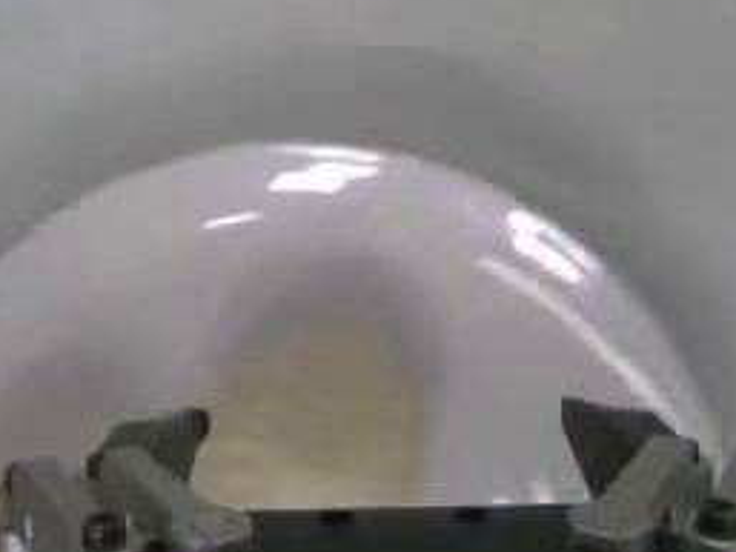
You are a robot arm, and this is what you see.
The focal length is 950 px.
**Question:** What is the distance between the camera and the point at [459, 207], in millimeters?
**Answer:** About 348mm.

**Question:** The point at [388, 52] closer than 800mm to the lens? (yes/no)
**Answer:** Yes.

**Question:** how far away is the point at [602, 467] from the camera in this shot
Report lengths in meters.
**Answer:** About 0.205m.

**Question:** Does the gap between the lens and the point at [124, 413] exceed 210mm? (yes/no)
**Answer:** Yes.

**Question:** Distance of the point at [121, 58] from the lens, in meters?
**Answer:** About 0.363m.

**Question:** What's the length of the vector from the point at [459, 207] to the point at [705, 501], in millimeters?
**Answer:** About 195mm.

